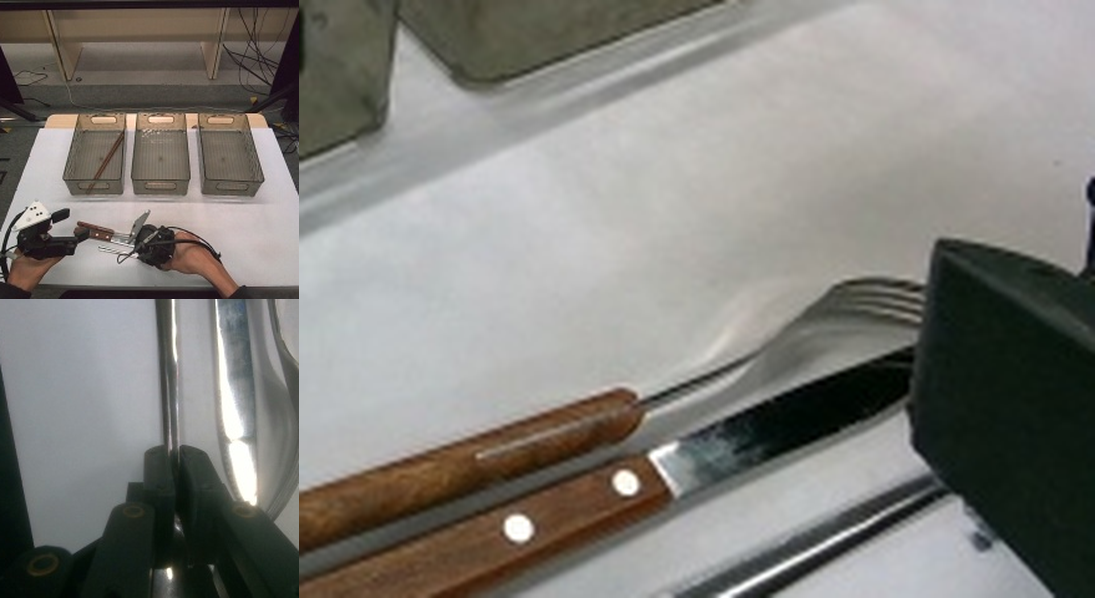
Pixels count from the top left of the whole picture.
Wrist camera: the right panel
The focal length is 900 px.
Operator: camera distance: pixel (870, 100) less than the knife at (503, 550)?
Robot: no
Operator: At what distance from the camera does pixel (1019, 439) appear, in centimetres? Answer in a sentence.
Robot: Relative to the camera, pixel (1019, 439) sits at a depth of 9.2cm.
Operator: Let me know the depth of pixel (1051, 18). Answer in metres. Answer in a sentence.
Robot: Pixel (1051, 18) sits 0.428m from the camera.
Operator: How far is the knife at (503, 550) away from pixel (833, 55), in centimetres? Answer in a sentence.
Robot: The actual distance between the knife at (503, 550) and pixel (833, 55) is close to 24.4cm.
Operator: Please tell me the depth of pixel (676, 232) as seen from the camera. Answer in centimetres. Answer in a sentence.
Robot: The range from the camera to pixel (676, 232) is 26.9cm.
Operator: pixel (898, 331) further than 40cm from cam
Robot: no
